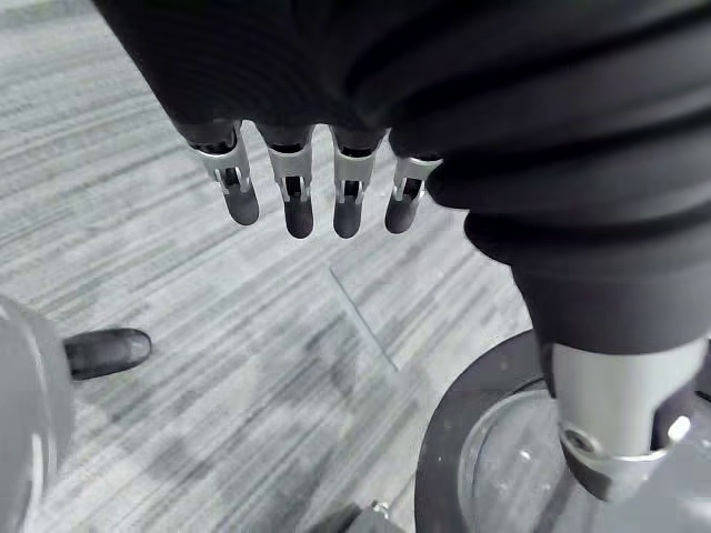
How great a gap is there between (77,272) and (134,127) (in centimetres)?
27.7

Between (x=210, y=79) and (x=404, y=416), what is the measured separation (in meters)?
0.81

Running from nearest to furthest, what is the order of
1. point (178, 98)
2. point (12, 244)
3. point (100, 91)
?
point (178, 98) < point (12, 244) < point (100, 91)

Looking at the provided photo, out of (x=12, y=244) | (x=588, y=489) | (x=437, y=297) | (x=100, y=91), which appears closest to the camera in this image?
(x=588, y=489)

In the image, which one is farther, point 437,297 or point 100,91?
point 437,297

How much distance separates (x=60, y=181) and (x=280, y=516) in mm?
673

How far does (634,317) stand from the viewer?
66 millimetres

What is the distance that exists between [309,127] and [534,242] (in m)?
0.09

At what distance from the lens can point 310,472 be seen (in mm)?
642

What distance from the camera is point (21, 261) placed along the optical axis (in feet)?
1.59

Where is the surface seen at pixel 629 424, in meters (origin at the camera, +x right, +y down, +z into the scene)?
(0.068, 0.038, 0.086)

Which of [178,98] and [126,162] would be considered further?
[126,162]

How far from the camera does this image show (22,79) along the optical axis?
52.8 cm

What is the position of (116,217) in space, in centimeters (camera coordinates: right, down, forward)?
(-41.2, -10.0, 55.7)

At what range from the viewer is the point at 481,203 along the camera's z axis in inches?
2.50

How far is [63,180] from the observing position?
0.53 metres

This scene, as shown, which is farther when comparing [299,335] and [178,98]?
[299,335]

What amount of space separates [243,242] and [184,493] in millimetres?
433

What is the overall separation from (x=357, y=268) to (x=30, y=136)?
1.992 ft

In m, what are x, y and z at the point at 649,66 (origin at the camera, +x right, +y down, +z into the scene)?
(0.036, -0.026, 0.041)

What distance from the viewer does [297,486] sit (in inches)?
24.59

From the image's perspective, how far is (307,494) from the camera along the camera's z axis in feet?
2.07

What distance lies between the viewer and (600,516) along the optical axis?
0.22m
